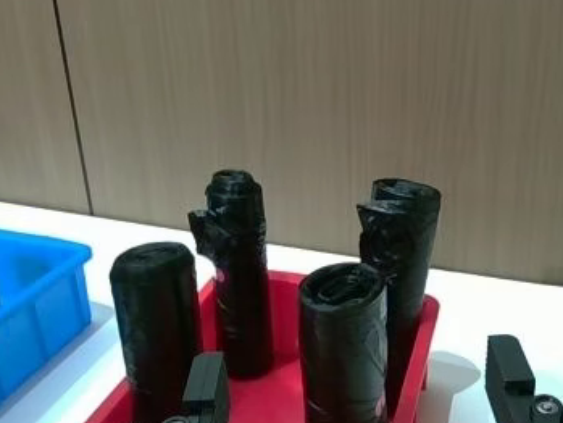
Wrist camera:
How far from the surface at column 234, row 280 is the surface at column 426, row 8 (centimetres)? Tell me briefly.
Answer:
Estimated: 28.5 centimetres.
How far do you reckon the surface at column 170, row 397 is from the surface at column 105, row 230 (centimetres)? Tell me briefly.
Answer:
Best guess: 42.1 centimetres.
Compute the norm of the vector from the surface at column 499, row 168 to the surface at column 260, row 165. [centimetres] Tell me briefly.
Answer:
About 24.4 centimetres, straight-line.
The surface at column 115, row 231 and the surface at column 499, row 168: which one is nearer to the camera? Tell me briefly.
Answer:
Closer: the surface at column 499, row 168
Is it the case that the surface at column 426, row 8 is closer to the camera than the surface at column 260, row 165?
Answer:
Yes
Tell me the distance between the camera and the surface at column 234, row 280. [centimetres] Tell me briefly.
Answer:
The depth is 46.3 centimetres.
